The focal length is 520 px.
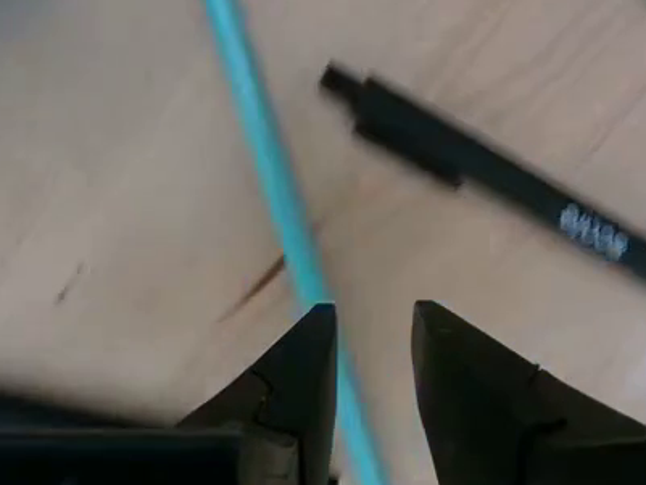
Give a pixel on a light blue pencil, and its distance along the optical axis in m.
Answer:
(274, 178), 0.126 m

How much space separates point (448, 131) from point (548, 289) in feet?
0.164

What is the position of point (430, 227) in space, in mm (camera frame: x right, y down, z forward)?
(27, -4, 133)

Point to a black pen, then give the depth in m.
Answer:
[551, 215], 0.128 m

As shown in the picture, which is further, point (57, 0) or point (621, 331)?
point (621, 331)

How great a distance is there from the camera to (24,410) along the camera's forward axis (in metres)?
0.130

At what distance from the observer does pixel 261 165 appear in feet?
0.412

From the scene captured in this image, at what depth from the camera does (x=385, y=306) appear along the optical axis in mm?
135

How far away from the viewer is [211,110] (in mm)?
125

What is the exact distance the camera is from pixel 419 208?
0.433 ft

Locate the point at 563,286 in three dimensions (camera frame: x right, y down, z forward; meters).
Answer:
(0.063, 0.011, 0.137)

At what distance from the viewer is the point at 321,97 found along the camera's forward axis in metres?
0.127

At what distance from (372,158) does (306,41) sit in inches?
1.28

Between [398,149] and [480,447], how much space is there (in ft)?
0.253

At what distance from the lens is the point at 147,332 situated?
13.2 centimetres

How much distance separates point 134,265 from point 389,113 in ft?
0.238

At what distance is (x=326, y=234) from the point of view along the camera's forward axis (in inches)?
5.18
